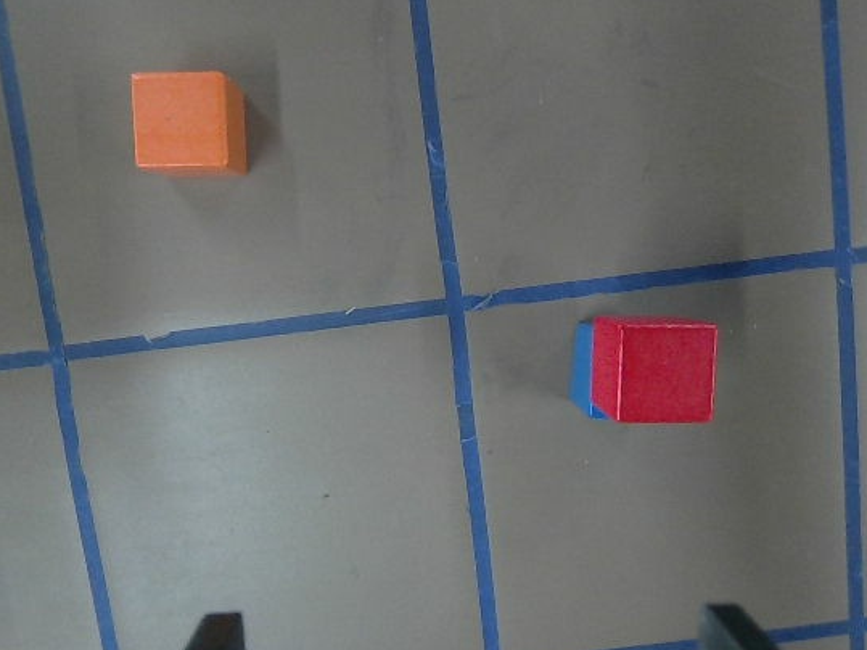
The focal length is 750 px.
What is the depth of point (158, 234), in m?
0.448
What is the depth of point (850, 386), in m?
0.462
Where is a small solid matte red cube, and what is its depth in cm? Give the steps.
Pixel: (653, 364)
Endpoints: (592, 370), (714, 370)
Span in the image = 714 - 592 = 122 px
Physical span ~ 6.2 cm
Depth = focal length * physical span / span in the image = 750 * 6.2 / 122 = 38.1 cm
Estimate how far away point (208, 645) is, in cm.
13.0
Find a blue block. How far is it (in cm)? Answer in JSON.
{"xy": [586, 332], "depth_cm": 43.4}
